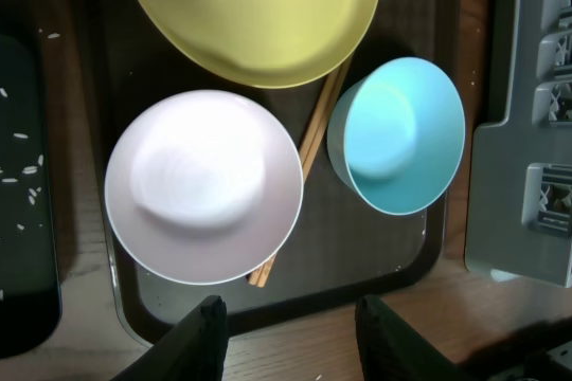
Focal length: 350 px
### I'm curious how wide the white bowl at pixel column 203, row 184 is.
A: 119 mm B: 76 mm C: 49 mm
A

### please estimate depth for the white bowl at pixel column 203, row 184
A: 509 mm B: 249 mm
B

